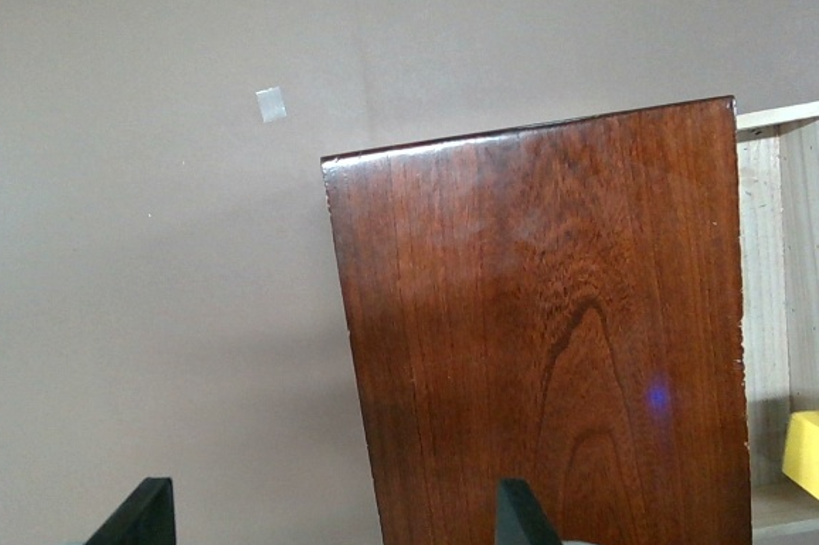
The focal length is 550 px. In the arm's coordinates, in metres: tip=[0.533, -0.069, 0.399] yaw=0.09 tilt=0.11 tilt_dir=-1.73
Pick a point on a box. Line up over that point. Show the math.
Box: pixel (550, 357)
Spot straight below the gripper: (362, 329)
Error right in the picture ≈ 0.123 m
Error up in the picture ≈ -0.020 m
Picture right, in the arm's axes = (cos(yaw), sin(yaw)) = (cos(0.09), sin(0.09)) = (0.996, 0.090)
Picture up, in the arm's axes = (-sin(yaw), cos(yaw)) = (-0.090, 0.996)
Move = error right × picture right + error up × picture up = 0.123 × (0.996, 0.090) + (-0.020) × (-0.090, 0.996) = (0.124, -0.009) m
Goal = tip + move = (0.533, -0.069) + (0.124, -0.009) = (0.657, -0.078) m
Length of the move = √(0.124² + (-0.009)²) = 0.124 m
Lined up before moving (within 0.02 m)? 0.124 ≥ 0.02, so no
